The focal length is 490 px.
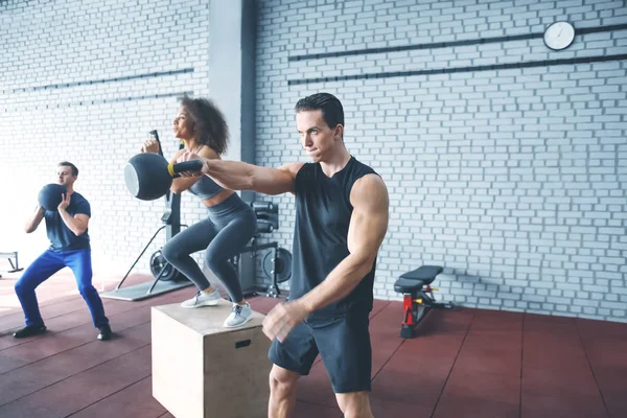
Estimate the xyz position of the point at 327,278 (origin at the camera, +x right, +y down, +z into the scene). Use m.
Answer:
(0.05, 0.23, 1.59)

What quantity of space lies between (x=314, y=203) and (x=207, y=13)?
4.85 metres

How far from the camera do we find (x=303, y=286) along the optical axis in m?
1.83

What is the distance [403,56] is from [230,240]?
3.11 meters

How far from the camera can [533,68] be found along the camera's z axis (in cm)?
460

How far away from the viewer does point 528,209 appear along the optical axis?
15.4 ft

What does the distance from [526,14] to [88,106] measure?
18.2ft

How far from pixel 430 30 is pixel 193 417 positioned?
4185 mm

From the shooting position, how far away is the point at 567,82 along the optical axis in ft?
14.8

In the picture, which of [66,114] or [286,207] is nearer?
[286,207]

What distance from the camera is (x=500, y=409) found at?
272 cm

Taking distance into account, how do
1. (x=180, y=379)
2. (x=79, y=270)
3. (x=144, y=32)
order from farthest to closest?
(x=144, y=32) → (x=79, y=270) → (x=180, y=379)

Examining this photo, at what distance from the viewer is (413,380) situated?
310 cm

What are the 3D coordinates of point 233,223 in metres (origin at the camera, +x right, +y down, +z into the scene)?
(-0.48, 0.09, 2.94)

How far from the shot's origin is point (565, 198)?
4.57 m

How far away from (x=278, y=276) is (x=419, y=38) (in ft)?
9.53

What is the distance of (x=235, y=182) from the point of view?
5.96ft

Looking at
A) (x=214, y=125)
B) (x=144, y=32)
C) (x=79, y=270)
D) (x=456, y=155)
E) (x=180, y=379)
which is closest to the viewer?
(x=180, y=379)

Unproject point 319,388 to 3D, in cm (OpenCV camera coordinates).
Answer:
(4, 109, 297)

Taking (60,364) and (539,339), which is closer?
(60,364)

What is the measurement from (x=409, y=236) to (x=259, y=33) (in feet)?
9.48

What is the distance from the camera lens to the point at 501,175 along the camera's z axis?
15.6 feet

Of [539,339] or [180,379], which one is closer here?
[180,379]
